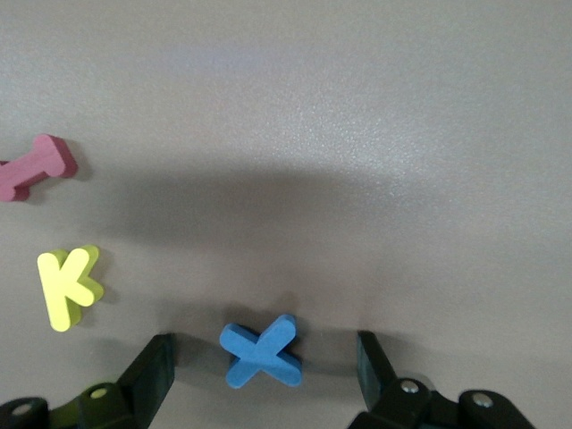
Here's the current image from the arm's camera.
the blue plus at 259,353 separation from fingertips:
0.026 m.
